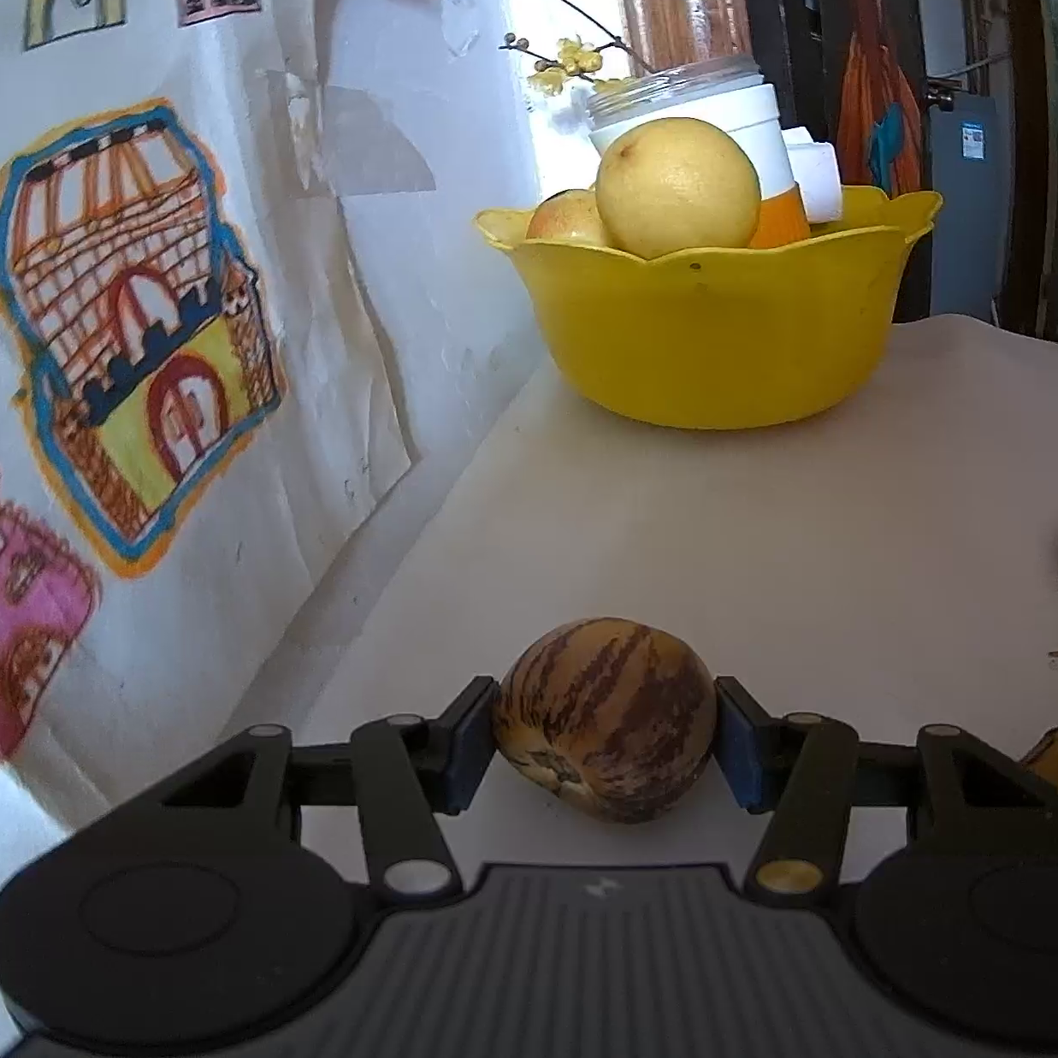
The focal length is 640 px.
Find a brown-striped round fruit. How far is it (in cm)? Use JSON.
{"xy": [606, 734], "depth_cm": 12.3}
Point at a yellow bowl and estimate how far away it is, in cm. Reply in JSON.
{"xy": [709, 332], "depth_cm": 22.1}
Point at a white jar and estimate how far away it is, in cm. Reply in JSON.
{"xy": [726, 109], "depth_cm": 19.9}
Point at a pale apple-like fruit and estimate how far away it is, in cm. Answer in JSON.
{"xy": [564, 221], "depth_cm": 21.9}
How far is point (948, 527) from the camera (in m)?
0.214
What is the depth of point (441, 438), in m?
0.268
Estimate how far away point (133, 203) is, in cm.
10.3
